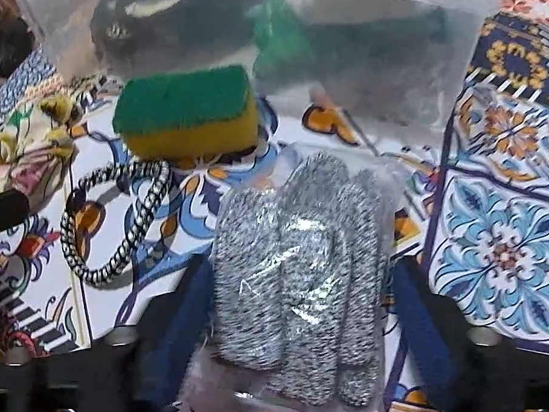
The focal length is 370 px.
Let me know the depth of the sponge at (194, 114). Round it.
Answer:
15 cm.
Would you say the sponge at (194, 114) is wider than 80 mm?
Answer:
No.
